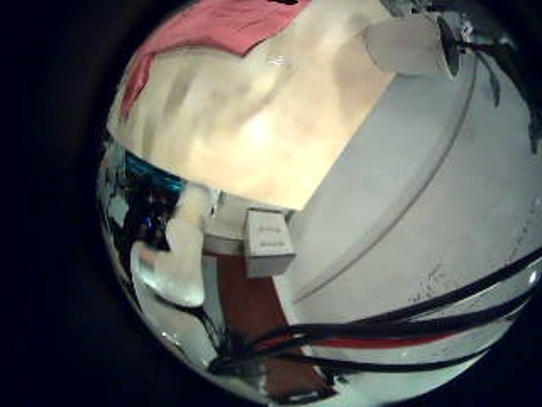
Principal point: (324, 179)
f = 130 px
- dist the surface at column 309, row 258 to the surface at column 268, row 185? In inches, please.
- ~36.4 inches
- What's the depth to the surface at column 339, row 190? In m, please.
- Around 0.949 metres.
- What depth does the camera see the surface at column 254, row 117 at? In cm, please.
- Estimated at 24.2 centimetres.
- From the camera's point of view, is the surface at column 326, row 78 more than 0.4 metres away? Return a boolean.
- False
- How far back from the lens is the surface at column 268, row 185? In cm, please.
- 34.8 centimetres.
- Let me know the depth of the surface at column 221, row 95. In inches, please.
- About 7.2 inches from the camera.
